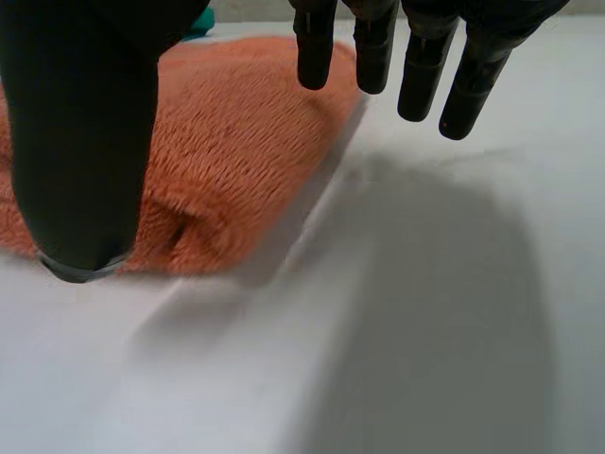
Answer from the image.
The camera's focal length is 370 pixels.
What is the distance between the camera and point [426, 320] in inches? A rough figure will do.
5 in.

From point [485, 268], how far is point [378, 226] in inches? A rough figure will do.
2 in.

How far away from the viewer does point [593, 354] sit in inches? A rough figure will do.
4 in.

